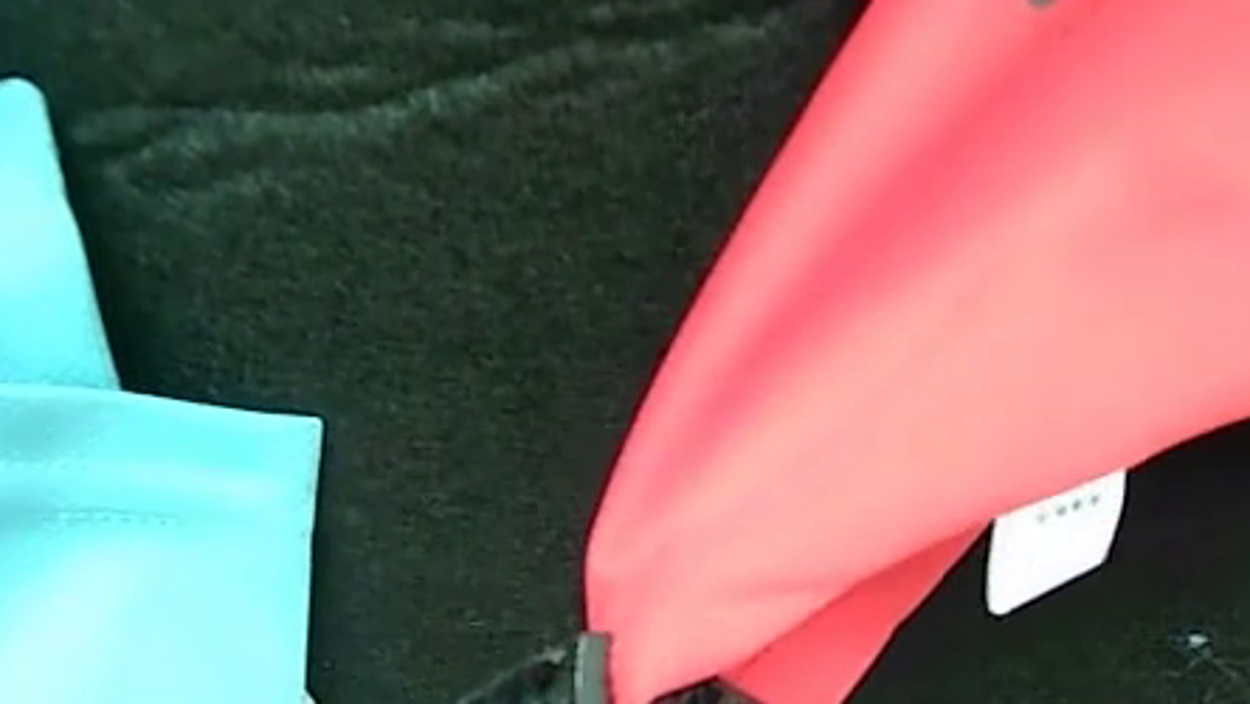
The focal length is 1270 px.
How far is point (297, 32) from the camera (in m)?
0.17
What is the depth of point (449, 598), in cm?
19.5
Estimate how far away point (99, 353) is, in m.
0.16
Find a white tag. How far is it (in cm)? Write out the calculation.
Position in the image: (1059, 539)
Endpoints: (986, 575), (1122, 507)
Size in the image = sqrt((1122 - 986)^2 + (575 - 507)^2) = 152 px
Real size: about 2.3 cm
Depth = focal length * real size / size in the image = 1270 * 2.3 / 152 = 19.2 cm
